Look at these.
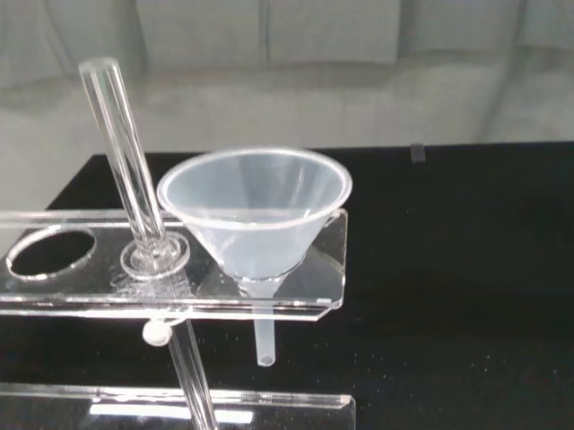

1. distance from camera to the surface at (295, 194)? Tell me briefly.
27.2 cm or so.
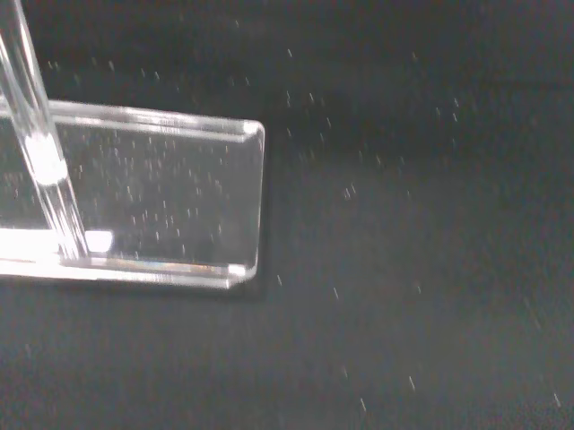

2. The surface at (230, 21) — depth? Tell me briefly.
It's about 36.0 cm away.
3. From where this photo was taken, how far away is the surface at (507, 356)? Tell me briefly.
Depth: 23.9 cm.
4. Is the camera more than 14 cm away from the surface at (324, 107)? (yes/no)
Yes
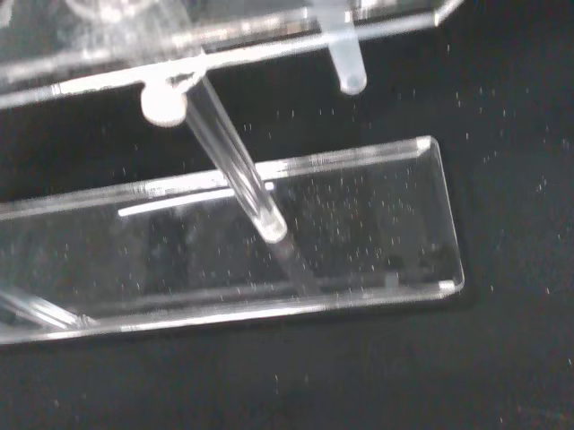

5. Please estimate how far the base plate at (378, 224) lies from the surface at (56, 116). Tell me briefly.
Just about 25.8 cm.
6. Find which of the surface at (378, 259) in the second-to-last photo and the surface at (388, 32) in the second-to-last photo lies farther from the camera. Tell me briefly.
The surface at (388, 32) in the second-to-last photo is the more distant one.
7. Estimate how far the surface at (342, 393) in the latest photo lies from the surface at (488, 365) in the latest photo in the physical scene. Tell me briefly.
Straight line: 7.1 cm.
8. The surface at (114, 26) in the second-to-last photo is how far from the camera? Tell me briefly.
The surface at (114, 26) in the second-to-last photo sits about 34.2 cm away.
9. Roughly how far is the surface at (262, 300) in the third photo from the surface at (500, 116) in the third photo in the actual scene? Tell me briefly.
Somewhere around 17.5 cm.
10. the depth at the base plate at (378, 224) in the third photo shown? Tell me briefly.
Approximately 31.2 cm.
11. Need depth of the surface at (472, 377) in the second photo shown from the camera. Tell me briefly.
Roughly 23.2 cm.
